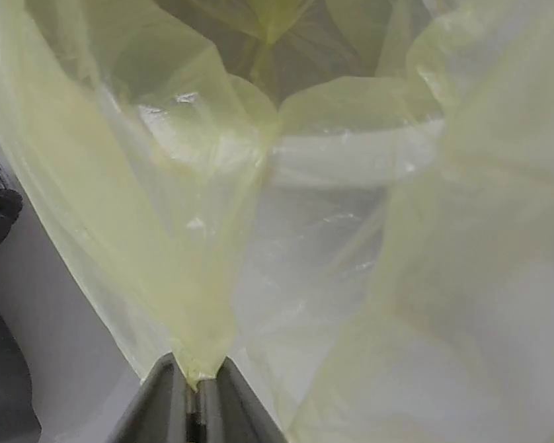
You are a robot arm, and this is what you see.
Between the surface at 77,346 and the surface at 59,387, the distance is 6.3cm.
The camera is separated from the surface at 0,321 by 26.2cm.
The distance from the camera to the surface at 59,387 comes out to 31.6cm.
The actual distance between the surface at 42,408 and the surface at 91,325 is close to 14.3cm.
